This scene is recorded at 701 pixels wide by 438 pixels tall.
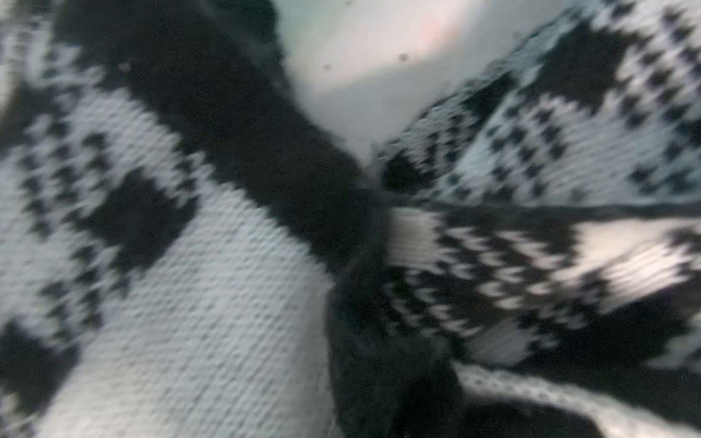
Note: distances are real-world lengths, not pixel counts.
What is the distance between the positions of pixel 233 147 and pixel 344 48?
69 mm

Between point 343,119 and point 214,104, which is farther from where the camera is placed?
point 343,119

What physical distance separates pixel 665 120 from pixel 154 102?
0.418ft

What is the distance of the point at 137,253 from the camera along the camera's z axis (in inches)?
3.48

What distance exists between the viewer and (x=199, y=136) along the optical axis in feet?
0.292

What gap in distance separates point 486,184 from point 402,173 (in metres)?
0.034

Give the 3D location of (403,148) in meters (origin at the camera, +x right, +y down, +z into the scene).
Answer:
(0.019, -0.023, 0.123)

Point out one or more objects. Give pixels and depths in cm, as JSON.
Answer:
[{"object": "scarf", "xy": [187, 319], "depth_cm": 8.5}]

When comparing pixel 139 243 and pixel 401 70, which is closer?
pixel 139 243

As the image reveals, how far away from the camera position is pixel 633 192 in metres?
0.083

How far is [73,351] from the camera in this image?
0.089m

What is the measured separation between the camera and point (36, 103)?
9.1cm

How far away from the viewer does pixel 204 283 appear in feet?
0.280

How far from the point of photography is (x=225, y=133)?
8.9cm

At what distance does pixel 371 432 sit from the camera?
0.069 metres

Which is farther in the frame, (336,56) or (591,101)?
(336,56)

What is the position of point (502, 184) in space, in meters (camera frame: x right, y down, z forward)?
(0.042, -0.009, 0.092)

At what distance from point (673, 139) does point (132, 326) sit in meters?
0.140
